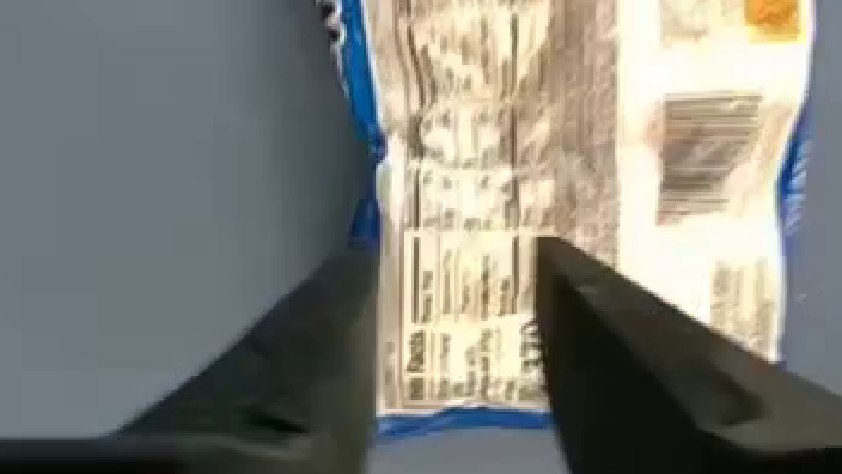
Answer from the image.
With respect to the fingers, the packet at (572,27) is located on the right.
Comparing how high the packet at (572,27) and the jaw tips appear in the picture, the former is higher.
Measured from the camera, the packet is 0.17m away.
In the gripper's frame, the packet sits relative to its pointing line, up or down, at 0.02m up.
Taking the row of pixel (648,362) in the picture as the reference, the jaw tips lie above it.
